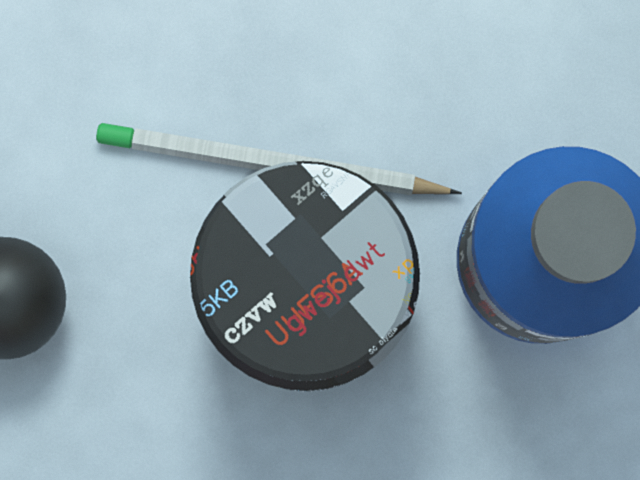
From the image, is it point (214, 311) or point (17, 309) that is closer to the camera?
point (214, 311)

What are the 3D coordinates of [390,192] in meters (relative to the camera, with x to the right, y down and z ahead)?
(0.025, -0.017, 0.773)

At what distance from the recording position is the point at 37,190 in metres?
0.773

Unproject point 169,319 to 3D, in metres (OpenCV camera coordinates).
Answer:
(-0.054, 0.028, 0.769)

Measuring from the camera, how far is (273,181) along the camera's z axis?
67.4 cm

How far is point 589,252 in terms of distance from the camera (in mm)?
639

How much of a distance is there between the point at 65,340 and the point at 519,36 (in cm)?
19.7

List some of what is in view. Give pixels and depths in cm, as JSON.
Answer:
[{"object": "jar", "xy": [305, 275], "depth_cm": 67.1}]

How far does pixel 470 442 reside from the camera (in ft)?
2.513

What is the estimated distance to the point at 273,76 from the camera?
77.6cm

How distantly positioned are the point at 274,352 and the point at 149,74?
150mm

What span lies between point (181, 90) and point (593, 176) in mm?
177

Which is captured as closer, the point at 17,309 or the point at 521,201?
the point at 521,201

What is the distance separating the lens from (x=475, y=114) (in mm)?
775

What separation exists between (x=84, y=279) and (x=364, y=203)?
0.141m

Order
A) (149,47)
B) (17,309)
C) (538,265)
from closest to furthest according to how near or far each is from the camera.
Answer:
(538,265)
(17,309)
(149,47)

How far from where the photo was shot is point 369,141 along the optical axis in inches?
30.47

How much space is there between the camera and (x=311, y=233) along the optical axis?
0.672 metres
